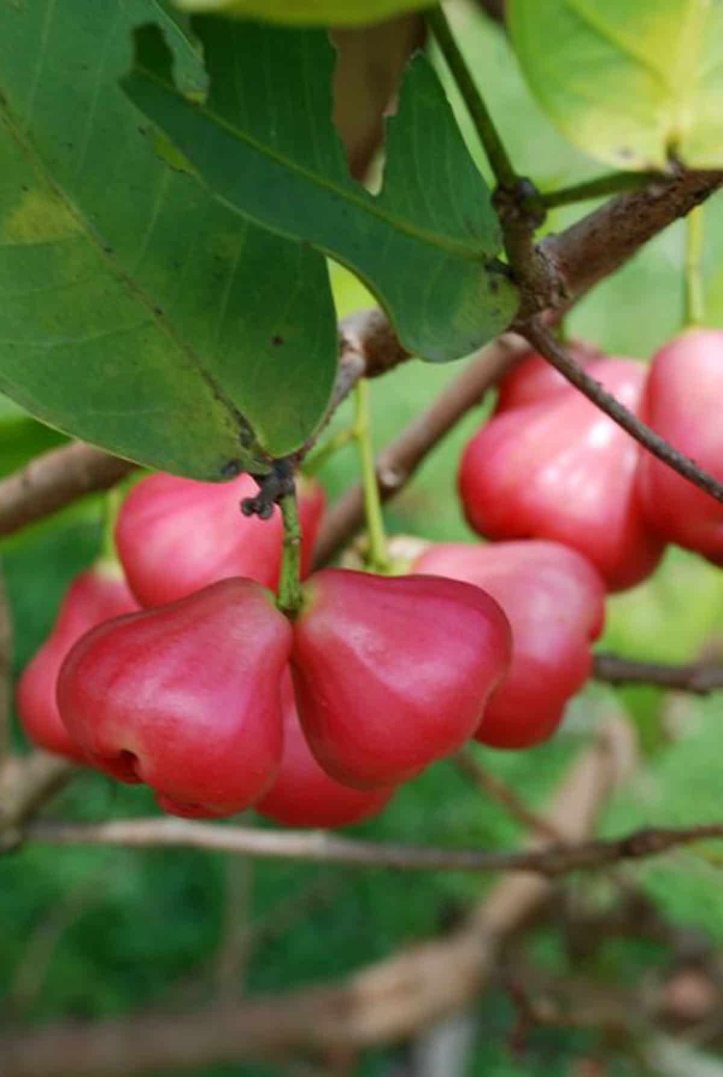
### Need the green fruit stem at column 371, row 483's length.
46 millimetres

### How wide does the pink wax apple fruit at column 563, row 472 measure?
49 millimetres

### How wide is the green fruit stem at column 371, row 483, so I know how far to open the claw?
4 millimetres

